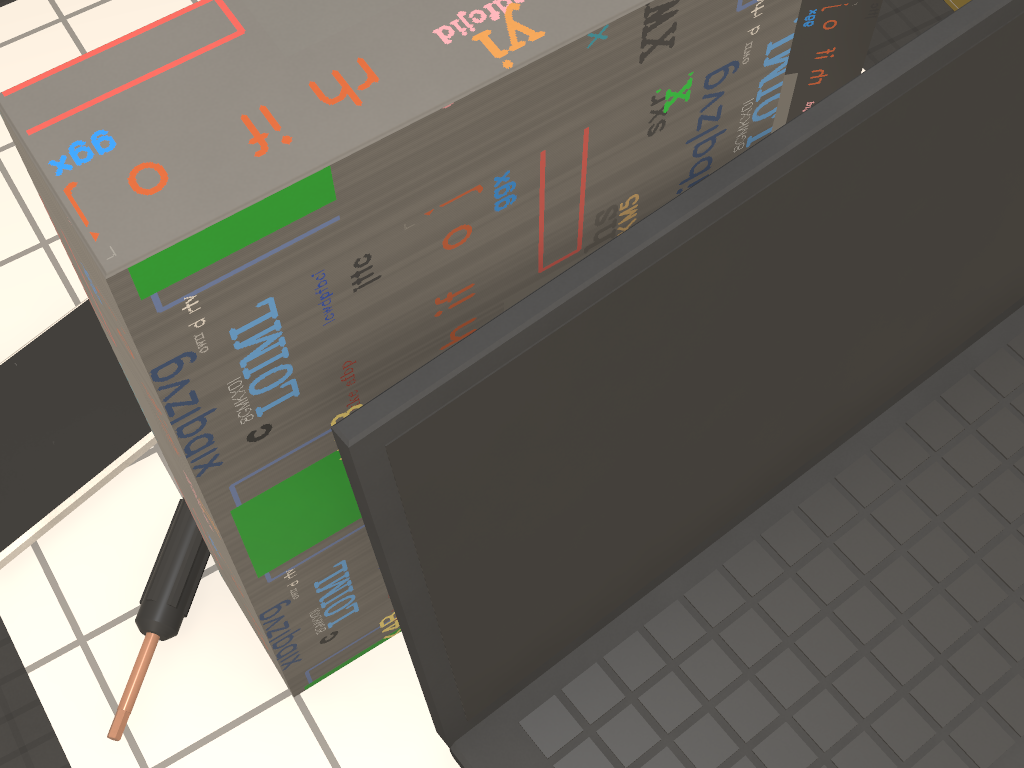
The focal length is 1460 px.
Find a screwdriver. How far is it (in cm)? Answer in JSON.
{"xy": [164, 601], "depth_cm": 52.4}
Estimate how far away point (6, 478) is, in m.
0.558
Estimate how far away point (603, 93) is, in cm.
33.8
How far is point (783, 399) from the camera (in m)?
0.495
